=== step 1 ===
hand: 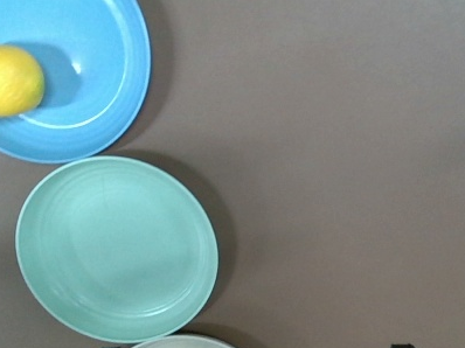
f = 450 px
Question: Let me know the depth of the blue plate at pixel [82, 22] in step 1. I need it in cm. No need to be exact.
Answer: 43 cm

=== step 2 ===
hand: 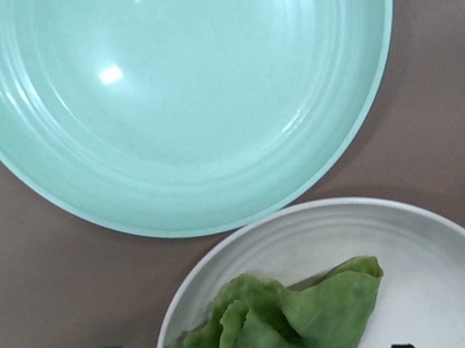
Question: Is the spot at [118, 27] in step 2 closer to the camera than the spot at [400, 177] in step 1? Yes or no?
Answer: Yes

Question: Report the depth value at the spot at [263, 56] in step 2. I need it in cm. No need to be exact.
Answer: 22 cm

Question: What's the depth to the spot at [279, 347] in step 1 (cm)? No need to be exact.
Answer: 49 cm

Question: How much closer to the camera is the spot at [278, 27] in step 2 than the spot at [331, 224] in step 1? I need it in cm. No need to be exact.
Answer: 23 cm

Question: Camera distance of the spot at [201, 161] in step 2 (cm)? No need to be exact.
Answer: 23 cm

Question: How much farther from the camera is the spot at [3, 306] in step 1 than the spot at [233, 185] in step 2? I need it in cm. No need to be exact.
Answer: 29 cm

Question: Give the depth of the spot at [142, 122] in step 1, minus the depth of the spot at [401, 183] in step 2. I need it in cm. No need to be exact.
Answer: 22 cm

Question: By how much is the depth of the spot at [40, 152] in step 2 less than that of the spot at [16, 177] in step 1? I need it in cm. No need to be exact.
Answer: 25 cm

